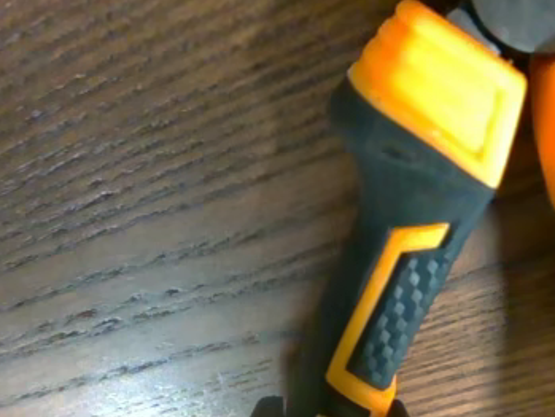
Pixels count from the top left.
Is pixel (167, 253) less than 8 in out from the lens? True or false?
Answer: true
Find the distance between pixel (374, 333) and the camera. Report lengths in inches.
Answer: Around 2.7 in.
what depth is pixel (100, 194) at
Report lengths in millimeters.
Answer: About 89 mm.
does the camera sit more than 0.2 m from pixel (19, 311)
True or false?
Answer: false
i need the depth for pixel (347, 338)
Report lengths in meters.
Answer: About 0.070 m.
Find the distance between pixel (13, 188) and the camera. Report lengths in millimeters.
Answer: It's about 91 mm away.
